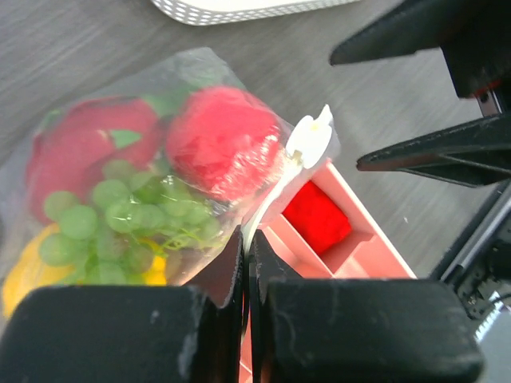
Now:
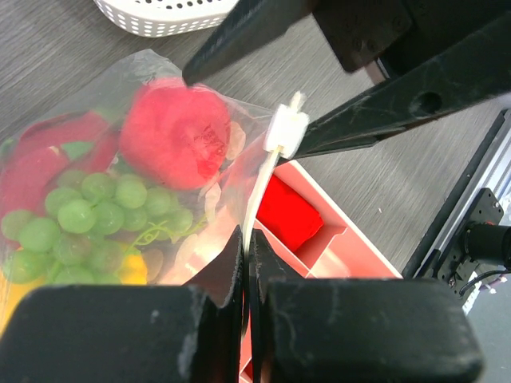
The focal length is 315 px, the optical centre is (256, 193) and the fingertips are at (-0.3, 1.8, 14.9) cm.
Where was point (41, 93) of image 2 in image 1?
[82, 74]
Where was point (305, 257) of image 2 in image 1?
[330, 261]
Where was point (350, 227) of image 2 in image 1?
[378, 234]
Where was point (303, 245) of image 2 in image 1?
[329, 249]
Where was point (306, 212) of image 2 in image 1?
[335, 217]
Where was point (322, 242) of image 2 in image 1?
[348, 247]
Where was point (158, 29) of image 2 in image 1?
[202, 18]
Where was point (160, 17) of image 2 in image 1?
[206, 6]
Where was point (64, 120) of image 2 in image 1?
[114, 103]
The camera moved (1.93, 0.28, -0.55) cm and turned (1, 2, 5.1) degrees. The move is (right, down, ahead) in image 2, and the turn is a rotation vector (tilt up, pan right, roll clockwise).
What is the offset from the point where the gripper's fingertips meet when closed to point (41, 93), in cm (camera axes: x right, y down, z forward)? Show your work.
Same point in image 1: (82, 74)
Lens distortion: small
Without the rotation = (82, 74) rotated by (-1, -2, -5.1) degrees = (59, 94)
Shift in x = 59 - 41 = 18 px
Pixels from centre = 59 - 256 = -197 px
Depth = (focal length * move right - pixels from centre * move ahead) / shift = (315 * 1.93 - (-197) * (-0.55)) / 18 = (607.95 - 108.35) / 18 = 499.6 / 18 = 27.8 cm
Right of the camera ≈ -19.3 cm
Down from the camera ≈ -8.9 cm
Offset = (right, down, depth) - fingertips = (-19.3, -8.9, 27.8) - (-0.3, 1.8, 14.9) = (-19.0, -10.7, 12.9) cm
If I closed now, would that point be between the fingertips? no
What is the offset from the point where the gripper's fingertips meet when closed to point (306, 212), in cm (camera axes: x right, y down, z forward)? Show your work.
Same point in image 1: (335, 217)
Lens distortion: small
Without the rotation = (335, 217) rotated by (-1, -2, -5.1) degrees = (326, 216)
Shift in x = 326 - 306 = 20 px
Pixels from centre = 326 - 256 = 70 px
Depth = (focal length * move right - pixels from centre * move ahead) / shift = (315 * 1.93 - 70 * (-0.55)) / 20 = (607.95 - (-38.5)) / 20 = 646.45 / 20 = 32.3 cm
Right of the camera = (x - centre x) * depth / focal length = (306 - 256) * 32.3 / 315 = 5.1 cm
Down from the camera = (y - centre y) * depth / focal length = (212 - 193) * 32.3 / 315 = 1.9 cm
Offset = (right, down, depth) - fingertips = (5.1, 1.9, 32.3) - (-0.3, 1.8, 14.9) = (5.4, 0.1, 17.4) cm
If I closed now, would that point be between the fingertips? no
